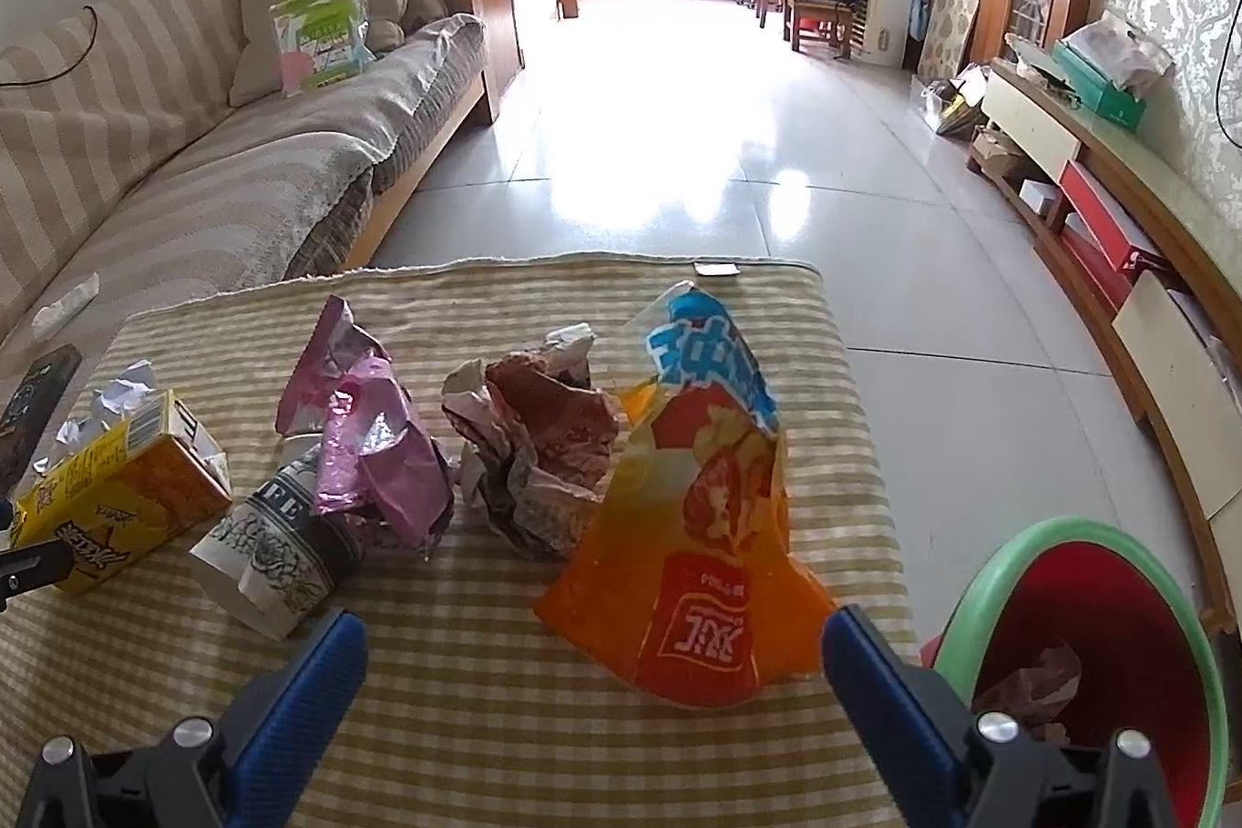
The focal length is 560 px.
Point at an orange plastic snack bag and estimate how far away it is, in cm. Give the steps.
Position in the image: (682, 587)
Edges: (656, 694), (766, 386)
Size in the image = sqrt((766 - 656)^2 + (694 - 386)^2) = 327 px
Real size ≈ 10.9 cm
Depth = focal length * real size / size in the image = 560 * 10.9 / 327 = 18.7 cm
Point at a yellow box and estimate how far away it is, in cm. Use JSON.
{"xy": [146, 479], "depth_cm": 19.7}
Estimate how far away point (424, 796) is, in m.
0.16
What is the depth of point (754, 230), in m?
1.11
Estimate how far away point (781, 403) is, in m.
0.25
